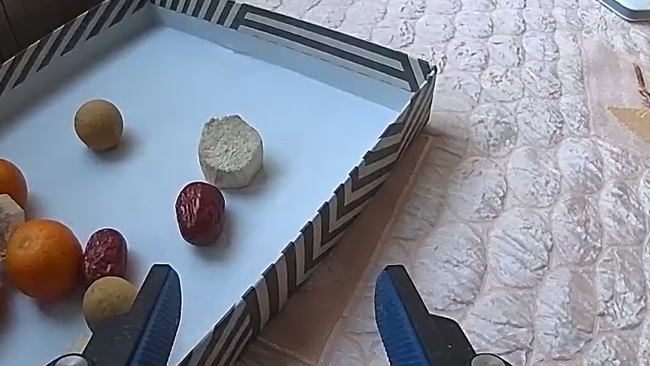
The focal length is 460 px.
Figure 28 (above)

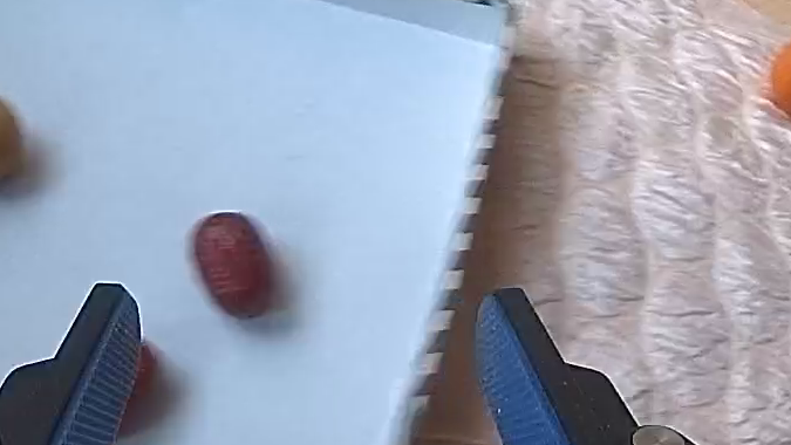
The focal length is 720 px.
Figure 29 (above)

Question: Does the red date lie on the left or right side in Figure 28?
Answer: Left.

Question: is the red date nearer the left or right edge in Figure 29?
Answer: Left.

